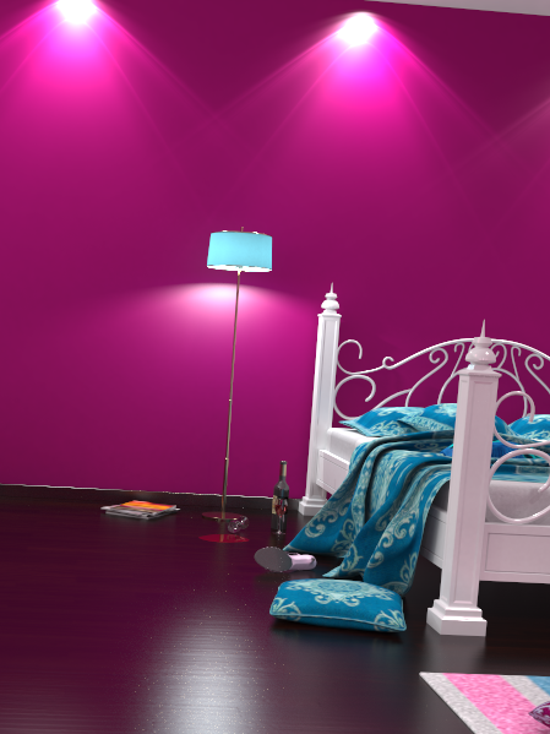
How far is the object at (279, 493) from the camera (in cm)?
491.0
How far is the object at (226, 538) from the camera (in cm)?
459.1
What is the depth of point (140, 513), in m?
5.147
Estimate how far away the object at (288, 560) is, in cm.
401.0
